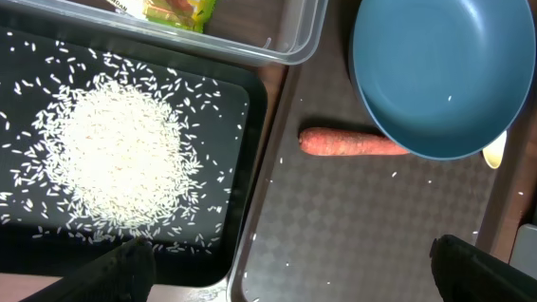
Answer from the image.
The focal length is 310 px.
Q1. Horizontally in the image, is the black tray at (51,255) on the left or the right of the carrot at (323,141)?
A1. left

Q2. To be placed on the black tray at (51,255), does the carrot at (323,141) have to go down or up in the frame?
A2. down

